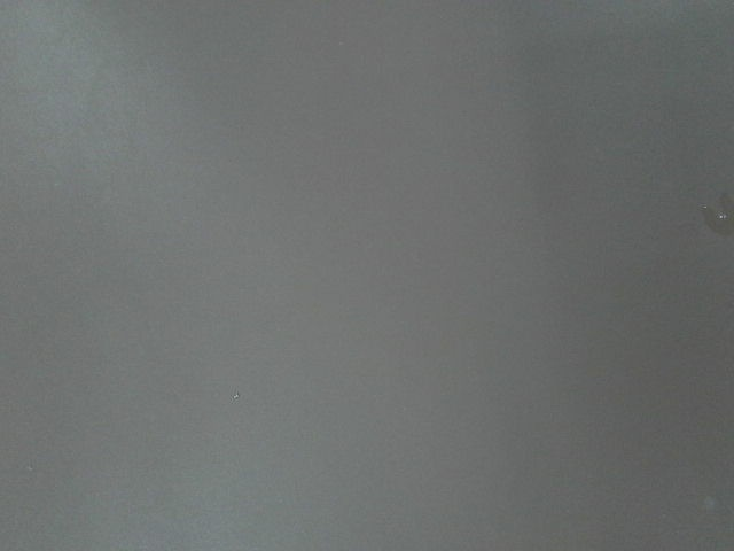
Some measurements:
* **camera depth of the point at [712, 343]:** 36.7 centimeters
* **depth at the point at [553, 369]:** 37.2 centimeters
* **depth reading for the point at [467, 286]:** 37.6 centimeters
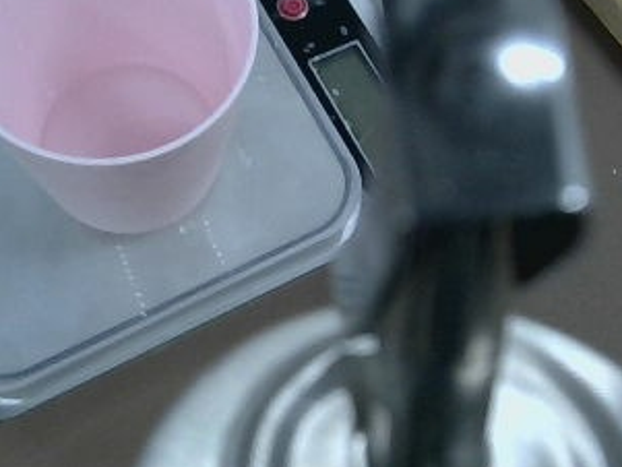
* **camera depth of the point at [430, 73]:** 10.0 centimeters
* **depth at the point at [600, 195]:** 36.1 centimeters
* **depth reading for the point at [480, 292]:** 10.3 centimeters
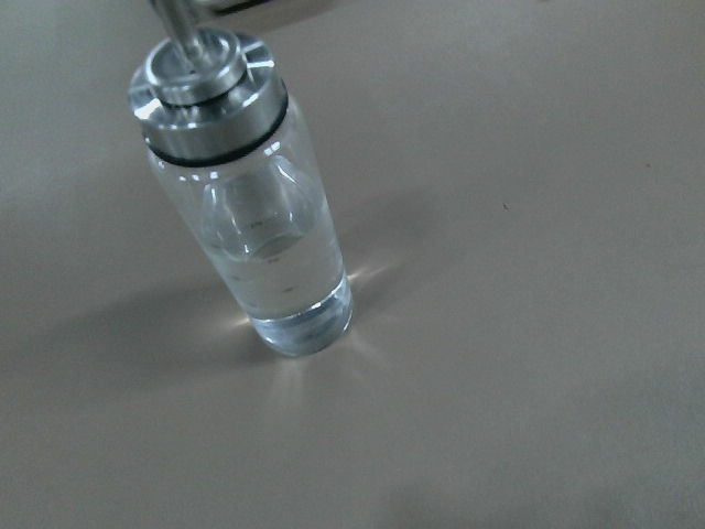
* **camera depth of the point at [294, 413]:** 27.4 centimeters
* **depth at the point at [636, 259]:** 29.4 centimeters
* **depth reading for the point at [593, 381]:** 26.1 centimeters
